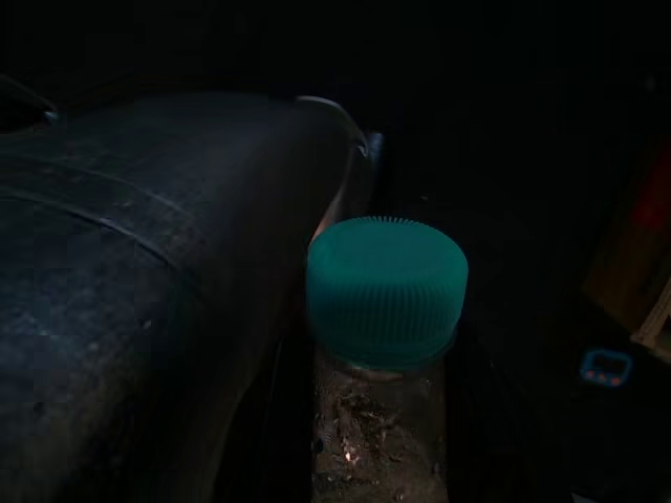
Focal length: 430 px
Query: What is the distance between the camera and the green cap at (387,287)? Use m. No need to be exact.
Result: roughly 0.07 m
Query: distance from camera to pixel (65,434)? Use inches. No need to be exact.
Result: roughly 3 in
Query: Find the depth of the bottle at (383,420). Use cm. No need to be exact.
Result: roughly 8 cm
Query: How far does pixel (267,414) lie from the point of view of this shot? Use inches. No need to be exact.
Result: roughly 3 in
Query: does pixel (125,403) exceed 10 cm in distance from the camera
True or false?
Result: false
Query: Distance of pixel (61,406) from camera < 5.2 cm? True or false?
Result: false
